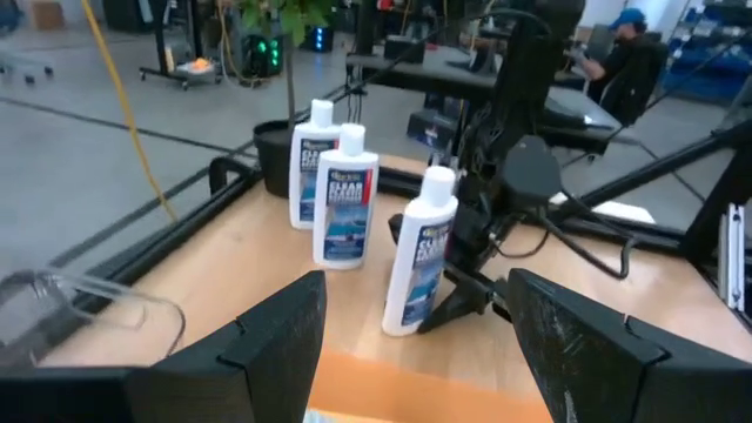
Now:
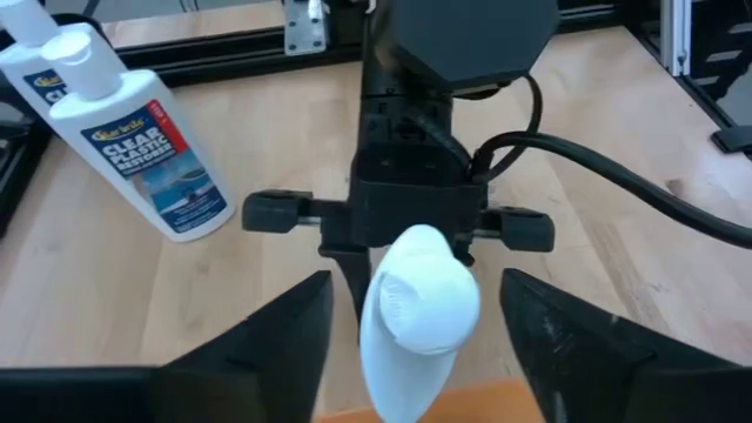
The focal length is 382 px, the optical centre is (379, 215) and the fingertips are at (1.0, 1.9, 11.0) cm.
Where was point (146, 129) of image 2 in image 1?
[357, 182]
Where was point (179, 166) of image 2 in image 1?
[357, 213]
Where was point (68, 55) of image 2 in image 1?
[354, 133]
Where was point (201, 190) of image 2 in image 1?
[356, 236]
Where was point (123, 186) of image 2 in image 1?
[321, 211]
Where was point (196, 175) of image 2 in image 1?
[361, 224]
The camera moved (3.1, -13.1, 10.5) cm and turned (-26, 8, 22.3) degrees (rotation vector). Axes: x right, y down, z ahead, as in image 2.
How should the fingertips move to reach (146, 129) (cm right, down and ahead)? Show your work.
Same point in image 1: (357, 182)
Lens distortion: small
With the camera's turn undone = (357, 182) rotated by (26, -8, -22.3) degrees = (245, 13)
Parallax in y = 13 − 129 = -116 px
Pixels from centre = 13 − 215 = -202 px
Depth = (focal length × move down − pixels from centre × move ahead) ÷ parallax = (382 × (-13.1) − (-202) × 10.5) ÷ (-116) = (-5004.2 − (-2121)) ÷ (-116) = -2883.2 ÷ (-116) = 24.9 cm
Right of the camera ≈ -15.4 cm
Down from the camera ≈ -5.6 cm
From the fingertips = (right, down, depth) − fingertips = (-15.4, -5.6, 24.9) − (1.0, 1.9, 11.0) = (-16.4, -7.5, 13.9) cm
Would the fingertips close on that exact spot? no
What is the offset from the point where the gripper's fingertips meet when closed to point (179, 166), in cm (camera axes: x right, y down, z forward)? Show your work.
Same point in image 1: (357, 213)
Lens distortion: small
With the camera's turn undone = (357, 213) rotated by (26, -8, -22.3) degrees = (262, 51)
Parallax in y = 51 − 166 = -115 px
Pixels from centre = 51 − 215 = -164 px
Depth = (focal length × move down − pixels from centre × move ahead) ÷ parallax = (382 × (-13.1) − (-164) × 10.5) ÷ (-115) = (-5004.2 − (-1722)) ÷ (-115) = -3282.2 ÷ (-115) = 28.5 cm
Right of the camera = (x − centre x) × depth ÷ focal length = (179 − 379) × 28.5 ÷ 382 = -14.9 cm
Down from the camera = (y − centre y) × depth ÷ focal length = (166 − 215) × 28.5 ÷ 382 = -3.7 cm
From the fingertips = (right, down, depth) − fingertips = (-14.9, -3.7, 28.5) − (1.0, 1.9, 11.0) = (-15.9, -5.6, 17.5) cm
Would the fingertips close on that exact spot? no
